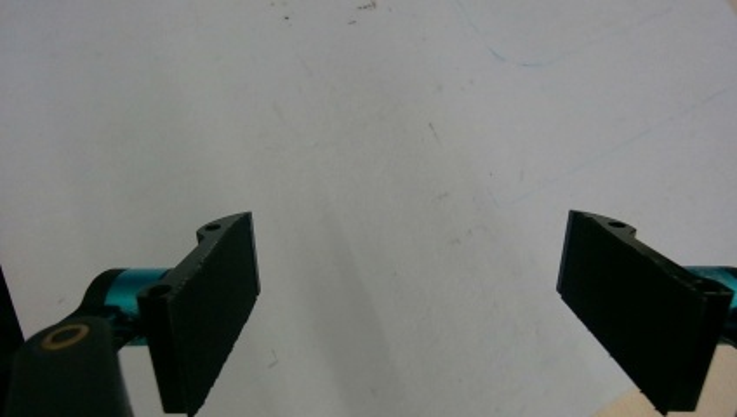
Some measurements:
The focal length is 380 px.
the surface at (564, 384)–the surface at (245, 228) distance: 20.1 cm
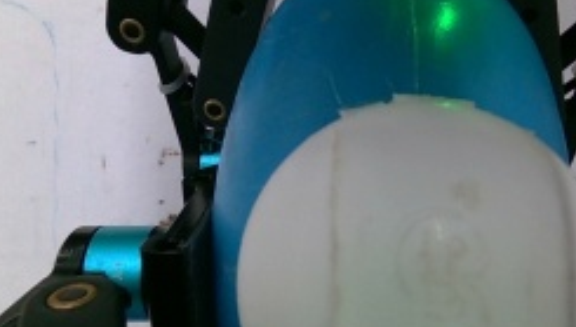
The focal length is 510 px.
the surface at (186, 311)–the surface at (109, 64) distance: 21.9 cm
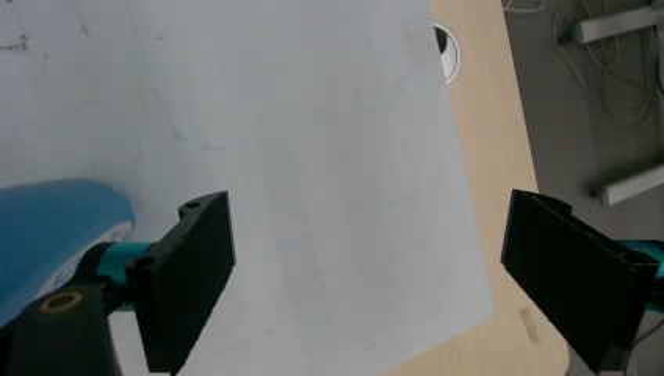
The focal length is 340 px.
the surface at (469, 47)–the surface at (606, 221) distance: 162.1 cm
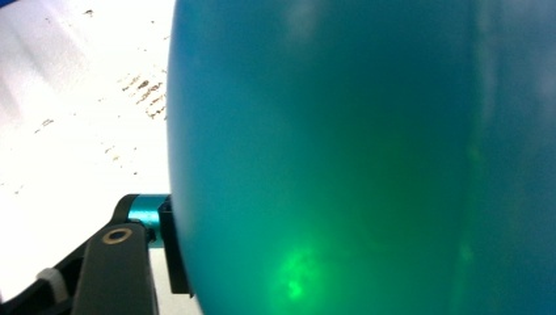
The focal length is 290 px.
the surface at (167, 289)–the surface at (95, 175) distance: 10.1 cm
